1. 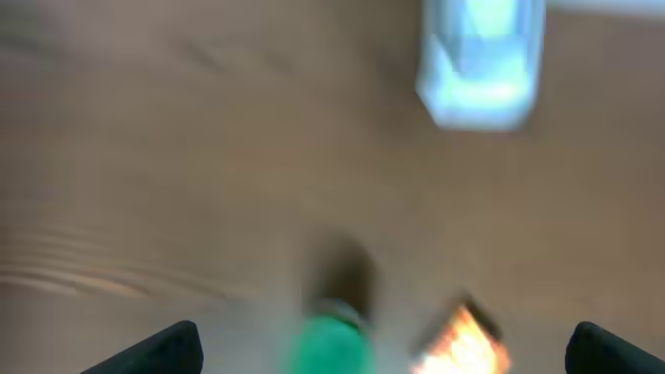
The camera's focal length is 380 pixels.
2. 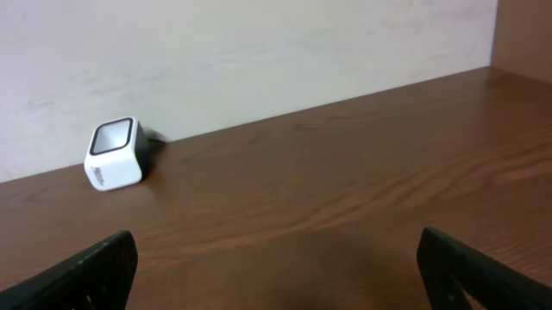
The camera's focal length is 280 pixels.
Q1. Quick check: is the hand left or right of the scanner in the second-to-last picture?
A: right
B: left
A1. B: left

